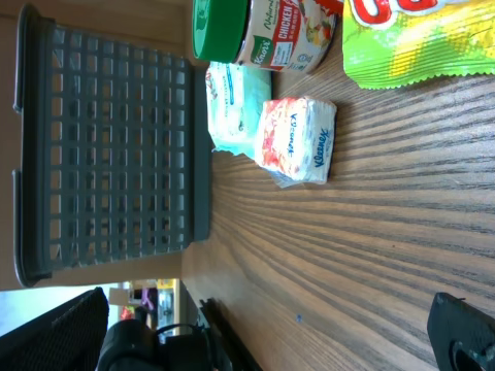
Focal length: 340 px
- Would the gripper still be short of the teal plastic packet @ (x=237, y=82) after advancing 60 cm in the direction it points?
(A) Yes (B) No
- B
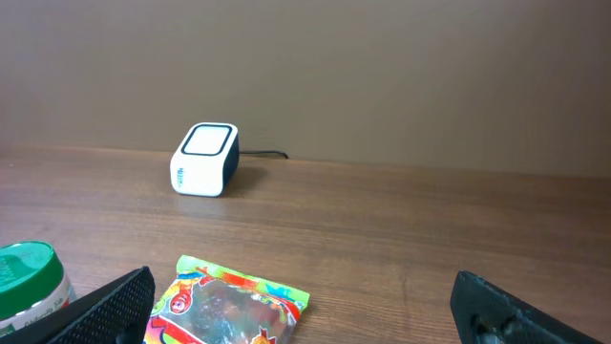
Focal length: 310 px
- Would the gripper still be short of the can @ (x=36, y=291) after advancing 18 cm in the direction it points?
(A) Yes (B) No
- B
